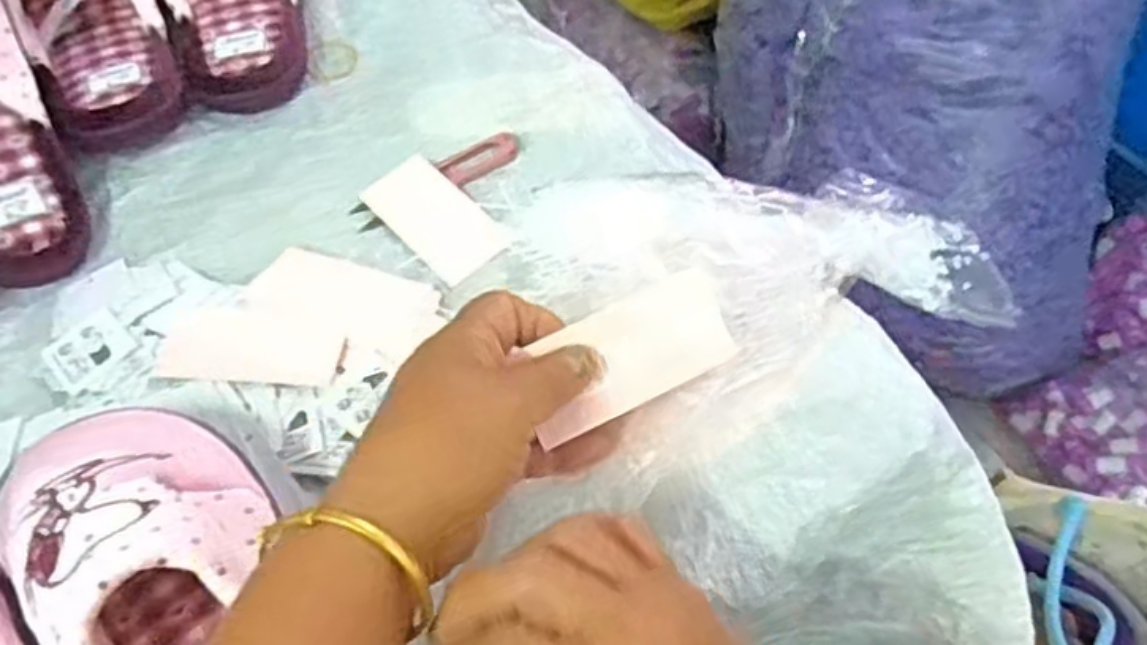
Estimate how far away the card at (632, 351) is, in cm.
41.2
